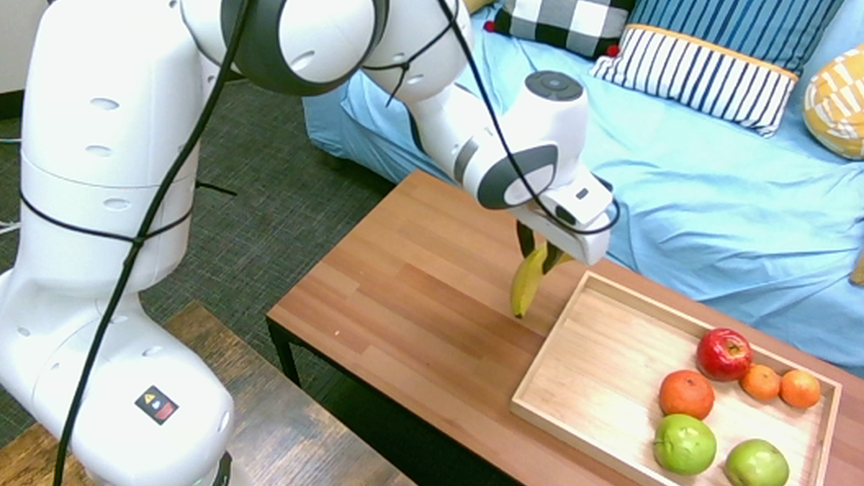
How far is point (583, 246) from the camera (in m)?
0.877
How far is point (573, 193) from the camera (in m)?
0.845
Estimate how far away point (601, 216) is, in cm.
85.9
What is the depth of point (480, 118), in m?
0.788
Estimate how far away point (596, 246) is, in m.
0.867
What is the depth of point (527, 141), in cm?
74.9
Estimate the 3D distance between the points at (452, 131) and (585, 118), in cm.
15.7
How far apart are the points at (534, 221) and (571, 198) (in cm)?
10.6
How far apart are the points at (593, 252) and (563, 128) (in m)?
0.195
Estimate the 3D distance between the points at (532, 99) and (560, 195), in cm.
14.9
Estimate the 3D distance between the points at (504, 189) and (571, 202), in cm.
13.7
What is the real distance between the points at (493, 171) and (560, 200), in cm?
14.1
